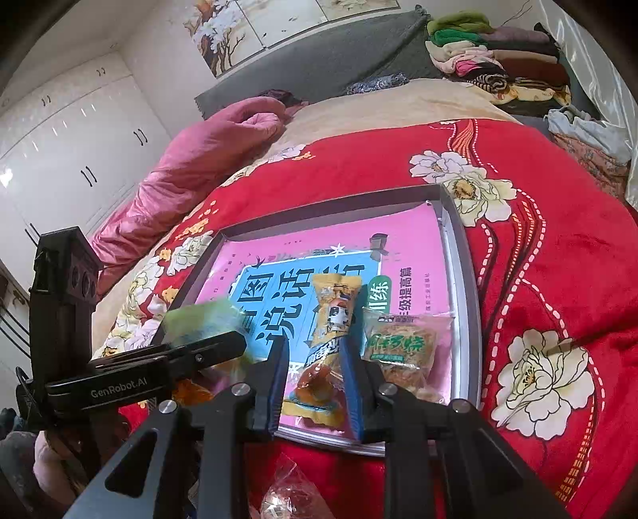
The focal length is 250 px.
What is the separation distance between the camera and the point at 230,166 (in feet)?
2.47

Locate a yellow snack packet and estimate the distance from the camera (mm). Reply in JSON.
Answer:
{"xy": [329, 339], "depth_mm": 153}

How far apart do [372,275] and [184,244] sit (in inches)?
14.34

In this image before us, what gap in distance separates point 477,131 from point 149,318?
68.0 cm

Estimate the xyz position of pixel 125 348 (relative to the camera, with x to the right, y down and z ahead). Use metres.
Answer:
(-0.303, 0.110, 0.291)

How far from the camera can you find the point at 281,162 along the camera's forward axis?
0.52 metres

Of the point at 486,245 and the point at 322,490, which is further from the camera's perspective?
the point at 486,245

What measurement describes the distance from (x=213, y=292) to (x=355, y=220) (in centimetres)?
19.2

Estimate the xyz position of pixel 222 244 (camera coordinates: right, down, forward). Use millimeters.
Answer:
(-137, -50, 337)

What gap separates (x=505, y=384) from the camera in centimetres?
11.3

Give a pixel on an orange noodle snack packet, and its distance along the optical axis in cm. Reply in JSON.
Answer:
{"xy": [407, 351], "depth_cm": 11.9}

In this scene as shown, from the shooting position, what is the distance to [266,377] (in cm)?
8.9

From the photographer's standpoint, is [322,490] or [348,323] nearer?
[322,490]

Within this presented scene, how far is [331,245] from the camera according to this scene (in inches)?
10.01

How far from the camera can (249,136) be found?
749 mm

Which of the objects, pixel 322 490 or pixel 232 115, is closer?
pixel 322 490

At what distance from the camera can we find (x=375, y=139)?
0.43m

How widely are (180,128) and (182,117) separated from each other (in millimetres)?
140

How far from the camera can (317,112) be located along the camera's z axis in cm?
105.2
